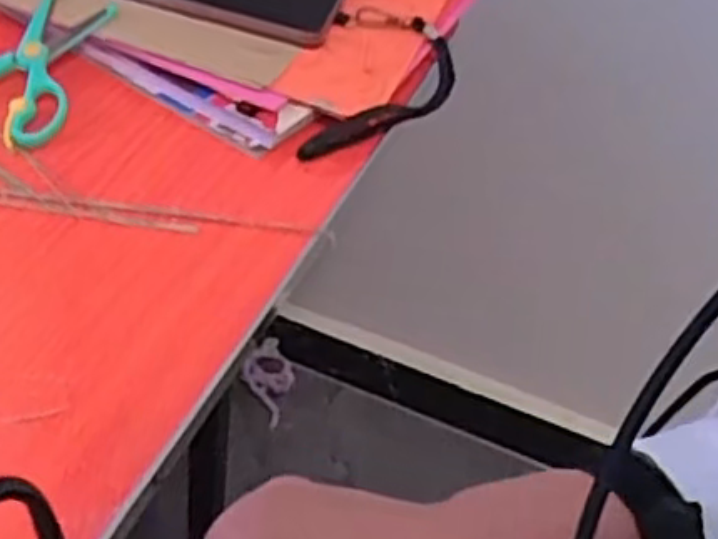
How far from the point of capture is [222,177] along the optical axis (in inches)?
21.03

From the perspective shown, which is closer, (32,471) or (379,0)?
(32,471)

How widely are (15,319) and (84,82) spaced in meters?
0.188

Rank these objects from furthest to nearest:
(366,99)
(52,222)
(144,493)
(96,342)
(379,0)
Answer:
(379,0) > (366,99) > (52,222) > (96,342) > (144,493)

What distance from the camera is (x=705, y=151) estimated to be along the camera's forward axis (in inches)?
26.66

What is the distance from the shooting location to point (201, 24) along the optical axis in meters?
0.607

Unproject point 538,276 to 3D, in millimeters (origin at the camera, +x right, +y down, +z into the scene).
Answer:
(142, 6, 823)

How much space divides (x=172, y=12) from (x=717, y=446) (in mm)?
404

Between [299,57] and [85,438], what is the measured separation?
0.288 meters

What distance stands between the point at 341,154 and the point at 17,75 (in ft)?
0.629

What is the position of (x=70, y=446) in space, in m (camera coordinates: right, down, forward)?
(-0.121, 0.074, 0.408)

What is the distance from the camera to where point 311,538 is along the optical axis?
32.9cm

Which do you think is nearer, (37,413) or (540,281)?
(37,413)

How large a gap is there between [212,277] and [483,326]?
0.430 m

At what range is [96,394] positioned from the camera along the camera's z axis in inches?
16.96

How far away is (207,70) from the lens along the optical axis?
1.904 ft

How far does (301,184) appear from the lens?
555 millimetres

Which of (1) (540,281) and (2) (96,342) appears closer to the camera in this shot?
(2) (96,342)

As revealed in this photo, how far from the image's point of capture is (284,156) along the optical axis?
562mm

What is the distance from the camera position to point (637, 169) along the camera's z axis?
2.363 feet

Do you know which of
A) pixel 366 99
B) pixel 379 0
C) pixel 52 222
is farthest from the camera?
pixel 379 0

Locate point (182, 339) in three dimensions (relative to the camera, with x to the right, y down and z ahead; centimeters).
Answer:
(-8.2, 3.3, 45.9)

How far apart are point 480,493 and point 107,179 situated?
26.9 cm
